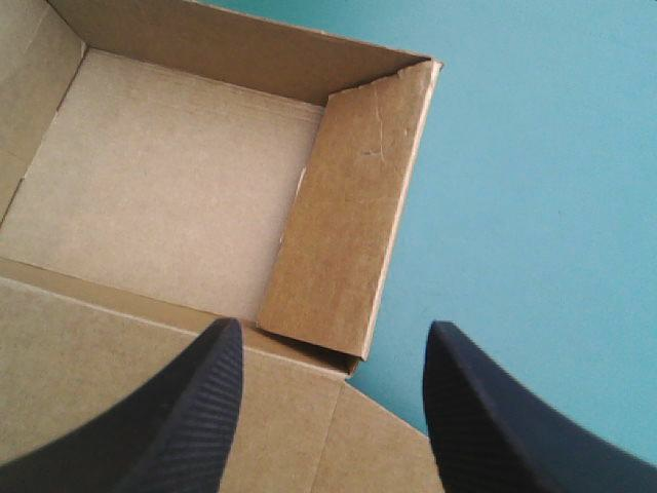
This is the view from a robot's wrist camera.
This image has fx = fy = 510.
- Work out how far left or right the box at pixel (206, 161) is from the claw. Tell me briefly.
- 94mm left, more or less.
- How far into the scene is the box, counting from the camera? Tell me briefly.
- 388mm or so.
